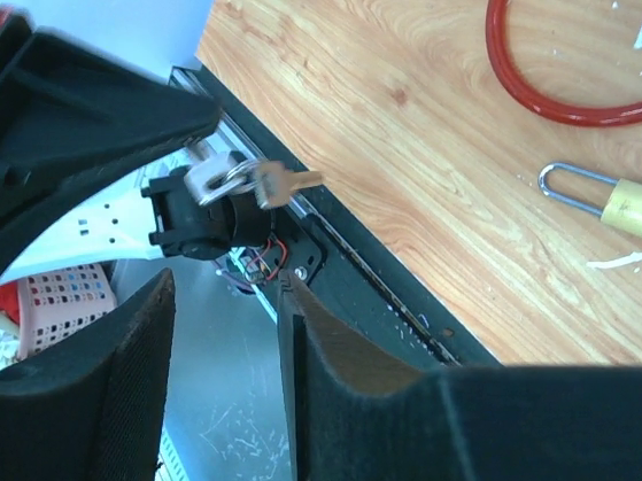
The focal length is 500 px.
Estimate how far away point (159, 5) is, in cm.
67.6
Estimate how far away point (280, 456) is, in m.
0.563
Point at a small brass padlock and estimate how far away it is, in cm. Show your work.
Position in the image: (633, 209)
Edges: (594, 214), (606, 176)
Size in the image = √((606 − 594)² + (214 − 176)²) = 40 px
True size ≈ 2.5 cm
Distance = focal length × true size / size in the image = 500 × 2.5 / 40 = 31.2 cm
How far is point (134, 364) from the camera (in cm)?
9.3
